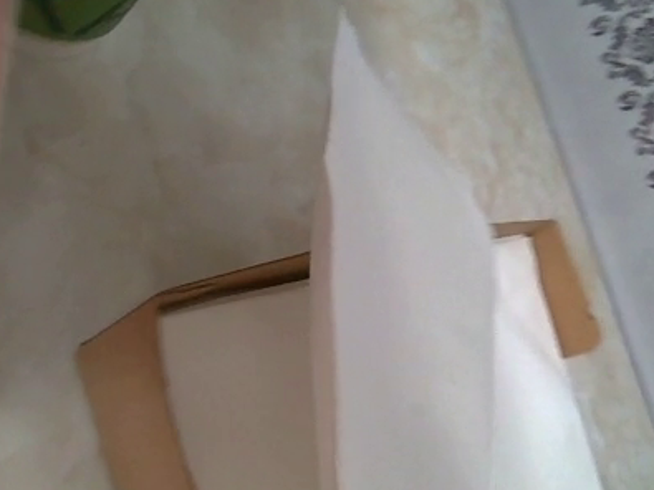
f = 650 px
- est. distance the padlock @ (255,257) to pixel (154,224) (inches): Not found.
